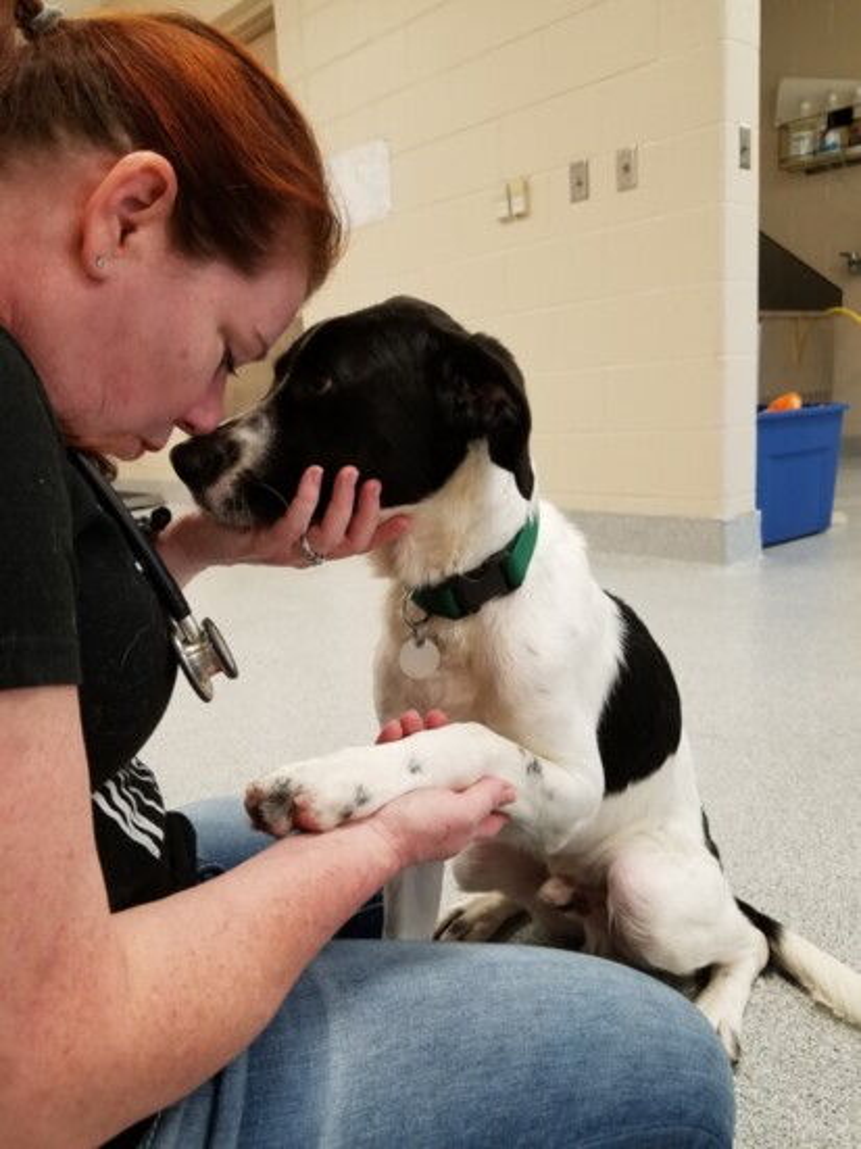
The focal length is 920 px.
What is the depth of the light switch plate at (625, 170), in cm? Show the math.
Edge pixels: (626, 148), (627, 191)
True size ≈ 16.6 cm
Apparent size = sqrt((627 - 626)^2 + (191 - 148)^2) = 43 px
Depth = focal length * true size / apparent size = 920 * 16.6 / 43 = 355.2 cm
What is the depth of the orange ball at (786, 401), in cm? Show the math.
Edge pixels: (765, 406), (802, 402)
True size ≈ 16.8 cm
Apparent size = sqrt((802 - 765)^2 + (406 - 402)^2) = 37 px
Depth = focal length * true size / apparent size = 920 * 16.8 / 37 = 417.7 cm
